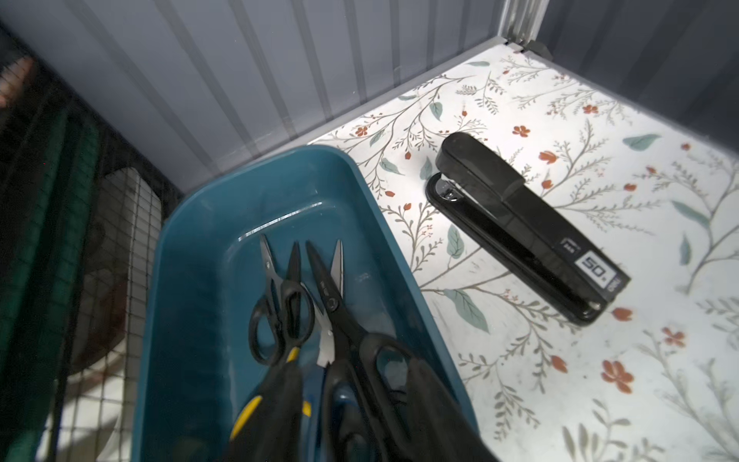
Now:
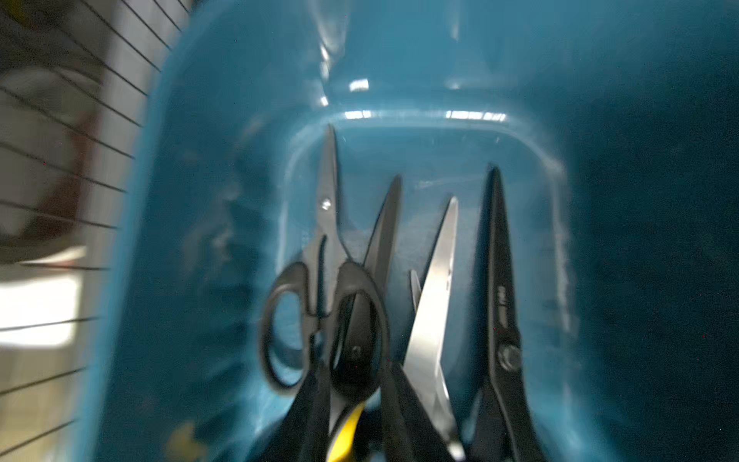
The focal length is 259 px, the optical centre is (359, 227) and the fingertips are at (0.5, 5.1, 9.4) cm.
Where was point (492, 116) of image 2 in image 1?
[314, 205]
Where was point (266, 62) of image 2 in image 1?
[206, 229]
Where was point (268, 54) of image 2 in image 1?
[207, 225]
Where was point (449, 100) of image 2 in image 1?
[293, 207]
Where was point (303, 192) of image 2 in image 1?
[234, 277]
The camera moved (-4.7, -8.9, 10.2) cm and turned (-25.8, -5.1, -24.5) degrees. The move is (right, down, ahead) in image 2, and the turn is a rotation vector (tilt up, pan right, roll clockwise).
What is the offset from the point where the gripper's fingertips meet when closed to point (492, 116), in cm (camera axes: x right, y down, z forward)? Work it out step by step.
Match in image 1: (314, 205)
Lens distortion: small
With the camera's turn undone = (314, 205) rotated by (25.8, 5.1, 24.5) degrees = (374, 63)
Disparity in x = 374 - 492 = -118 px
Pixels from centre = 374 - 359 = 15 px
Depth = (focal length * move right - pixels from centre * move ahead) / disparity = (259 * (-4.7) - 15 * 10.2) / (-118) = (-1217.3 - 153) / (-118) = -1370.3 / (-118) = 11.6 cm
Right of the camera: about 6.0 cm
Down from the camera: about -4.6 cm
From the fingertips = (right, down, depth) - fingertips = (6.0, -4.6, 11.6) - (0.5, 5.1, 9.4) = (5.5, -9.7, 2.2) cm
If I closed now, would that point be between the fingertips? no
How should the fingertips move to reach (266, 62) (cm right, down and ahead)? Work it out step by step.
Match in image 1: (206, 229)
Lens distortion: small, but non-square pixels can throw off triangulation
Depth by eye: about 9.1 cm
Right of the camera: about -3.2 cm
Down from the camera: about -5.4 cm
From the fingertips = (right, down, depth) - fingertips = (-3.2, -5.4, 9.1) - (0.5, 5.1, 9.4) = (-3.7, -10.5, -0.3) cm
If I closed now, would that point be between the fingertips? no
